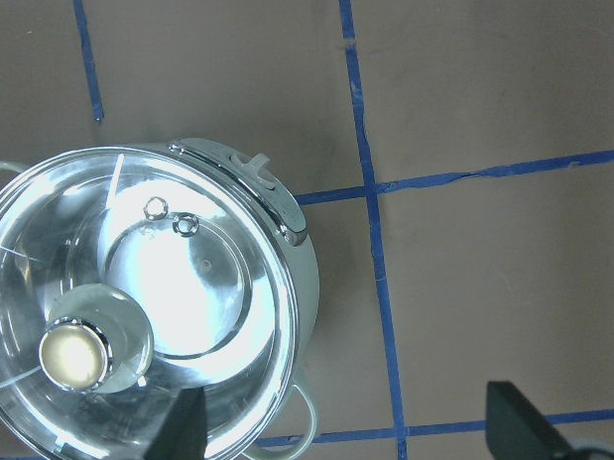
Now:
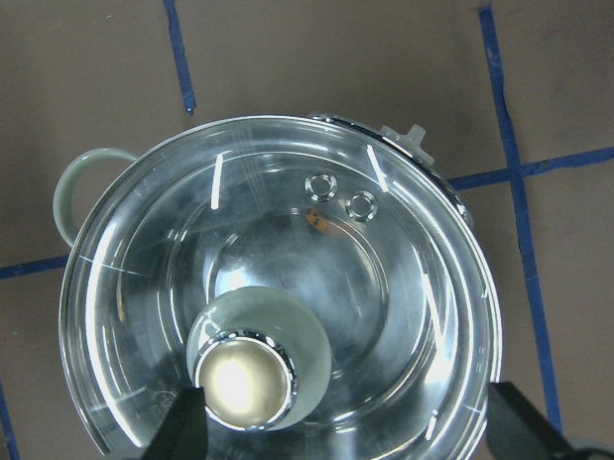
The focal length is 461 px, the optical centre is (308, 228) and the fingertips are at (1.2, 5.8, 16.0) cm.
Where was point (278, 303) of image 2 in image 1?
[114, 299]
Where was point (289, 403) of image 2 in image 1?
[106, 374]
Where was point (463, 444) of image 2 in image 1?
[263, 419]
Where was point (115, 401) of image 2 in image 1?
[14, 379]
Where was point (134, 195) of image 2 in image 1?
[18, 203]
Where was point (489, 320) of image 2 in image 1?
[290, 319]
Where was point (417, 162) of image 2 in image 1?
[247, 187]
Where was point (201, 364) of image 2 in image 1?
[44, 340]
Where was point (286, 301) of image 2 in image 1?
[123, 297]
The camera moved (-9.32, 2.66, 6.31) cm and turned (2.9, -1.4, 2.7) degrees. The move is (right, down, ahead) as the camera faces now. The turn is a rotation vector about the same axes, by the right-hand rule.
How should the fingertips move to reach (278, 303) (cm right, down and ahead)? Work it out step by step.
Same point in image 1: (114, 299)
Lens distortion: small
Without the rotation = (114, 299) rotated by (-2.9, 1.4, -2.7) degrees = (129, 331)
Shift in x = 129 − 278 = -149 px
Pixels from centre = 129 − 308 = -179 px
Depth = (focal length × move right − pixels from centre × move ahead) / shift = (461 × (-9.32) − (-179) × 6.31) / (-149) = (-4296.52 − (-1129.49)) / (-149) = -3167.03 / (-149) = 21.3 cm
Right of the camera = (x − centre x) × depth / focal length = (278 − 308) × 21.3 / 461 = -1.4 cm
Down from the camera = (y − centre y) × depth / focal length = (303 − 228) × 21.3 / 461 = 3.5 cm
From the fingertips = (right, down, depth) − fingertips = (-1.4, 3.5, 21.3) − (1.2, 5.8, 16.0) = (-2.6, -2.3, 5.3) cm
Would the fingertips close on that exact spot? no
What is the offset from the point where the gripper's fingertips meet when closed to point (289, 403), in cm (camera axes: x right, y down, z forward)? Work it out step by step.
Same point in image 1: (106, 374)
Lens distortion: small
Without the rotation = (106, 374) rotated by (-2.9, 1.4, -2.7) degrees = (123, 408)
Shift in x = 123 − 289 = -166 px
Pixels from centre = 123 − 308 = -185 px
Depth = (focal length × move right − pixels from centre × move ahead) / shift = (461 × (-9.32) − (-185) × 6.31) / (-166) = (-4296.52 − (-1167.35)) / (-166) = -3129.17 / (-166) = 18.9 cm
Right of the camera = (x − centre x) × depth / focal length = (289 − 308) × 18.9 / 461 = -0.8 cm
Down from the camera = (y − centre y) × depth / focal length = (403 − 228) × 18.9 / 461 = 7.2 cm
From the fingertips = (right, down, depth) − fingertips = (-0.8, 7.2, 18.9) − (1.2, 5.8, 16.0) = (-2.0, 1.4, 2.9) cm
Would the fingertips close on that exact spot? no
